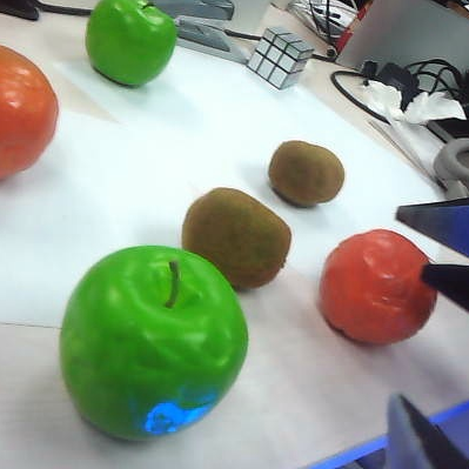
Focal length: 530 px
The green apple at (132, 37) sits 411 mm from the gripper's fingertips.
